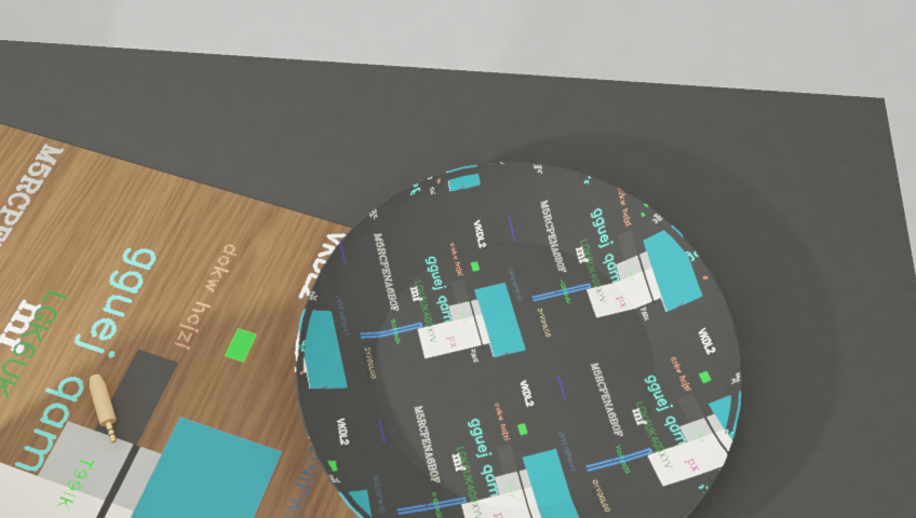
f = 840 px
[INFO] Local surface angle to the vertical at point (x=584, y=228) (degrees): 60
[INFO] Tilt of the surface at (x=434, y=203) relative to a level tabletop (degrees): 35
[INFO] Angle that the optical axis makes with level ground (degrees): 63
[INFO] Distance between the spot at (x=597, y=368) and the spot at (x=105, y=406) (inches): 12.6
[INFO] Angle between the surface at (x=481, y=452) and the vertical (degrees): 90
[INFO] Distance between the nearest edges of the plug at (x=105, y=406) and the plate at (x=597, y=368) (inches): 4.9
